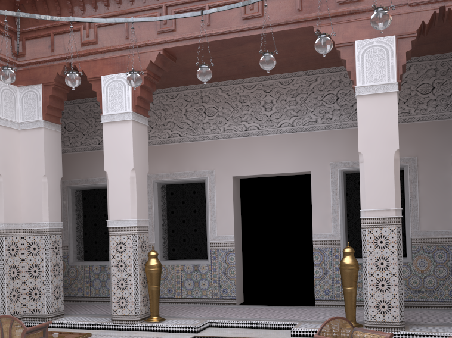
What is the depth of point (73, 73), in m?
2.653
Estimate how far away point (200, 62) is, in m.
2.616
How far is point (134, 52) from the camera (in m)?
2.686
